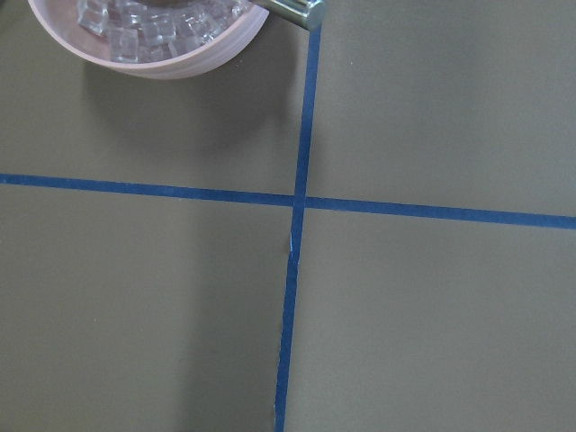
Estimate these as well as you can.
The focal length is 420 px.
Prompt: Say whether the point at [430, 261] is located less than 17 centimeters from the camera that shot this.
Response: no

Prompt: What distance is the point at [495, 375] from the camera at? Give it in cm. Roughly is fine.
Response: 34

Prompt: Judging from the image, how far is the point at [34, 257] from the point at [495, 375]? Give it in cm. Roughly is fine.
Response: 42

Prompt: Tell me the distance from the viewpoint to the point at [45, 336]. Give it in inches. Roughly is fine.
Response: 15

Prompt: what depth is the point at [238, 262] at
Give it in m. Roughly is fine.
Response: 0.37

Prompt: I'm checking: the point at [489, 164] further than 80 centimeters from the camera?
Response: no

